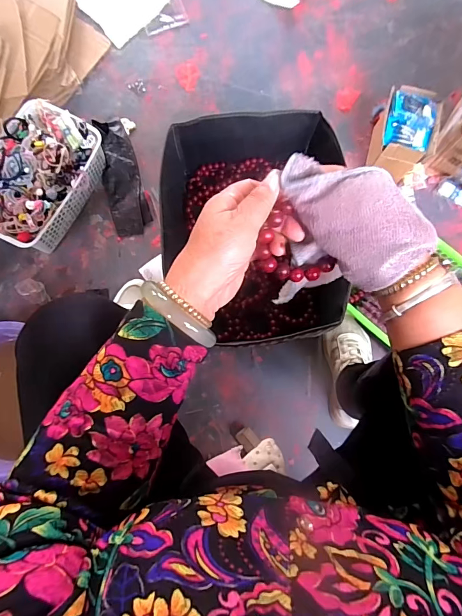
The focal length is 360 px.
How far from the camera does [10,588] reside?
0.189 metres

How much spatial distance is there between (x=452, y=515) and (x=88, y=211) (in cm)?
84.1

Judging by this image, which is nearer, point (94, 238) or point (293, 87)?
point (94, 238)

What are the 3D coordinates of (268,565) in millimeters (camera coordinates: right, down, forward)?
(22, 154, 214)

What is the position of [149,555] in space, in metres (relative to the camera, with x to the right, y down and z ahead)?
(-0.051, 0.154, 0.219)

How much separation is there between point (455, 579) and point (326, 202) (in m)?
0.264

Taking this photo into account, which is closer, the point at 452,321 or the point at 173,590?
the point at 173,590

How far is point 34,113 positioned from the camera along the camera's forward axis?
0.774 meters

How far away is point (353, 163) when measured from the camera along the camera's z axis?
903 mm

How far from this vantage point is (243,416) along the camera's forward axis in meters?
0.773

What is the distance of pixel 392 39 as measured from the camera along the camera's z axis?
961mm

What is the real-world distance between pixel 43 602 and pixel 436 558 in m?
0.240

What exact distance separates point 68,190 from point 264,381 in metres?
0.584

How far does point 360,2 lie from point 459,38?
0.882ft

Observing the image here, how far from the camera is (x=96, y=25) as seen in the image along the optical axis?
91.6cm

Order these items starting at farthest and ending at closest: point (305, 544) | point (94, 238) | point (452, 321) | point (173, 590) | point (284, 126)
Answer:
1. point (94, 238)
2. point (284, 126)
3. point (452, 321)
4. point (305, 544)
5. point (173, 590)

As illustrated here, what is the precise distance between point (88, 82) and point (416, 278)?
95.6 cm

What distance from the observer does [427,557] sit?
0.236 m

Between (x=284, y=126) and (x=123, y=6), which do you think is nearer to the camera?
(x=284, y=126)

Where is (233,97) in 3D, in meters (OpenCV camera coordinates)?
(0.004, -0.517, 0.916)

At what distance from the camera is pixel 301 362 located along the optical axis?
797 millimetres

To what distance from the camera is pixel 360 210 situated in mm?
280

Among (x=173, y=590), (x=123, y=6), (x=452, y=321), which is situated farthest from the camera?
(x=123, y=6)
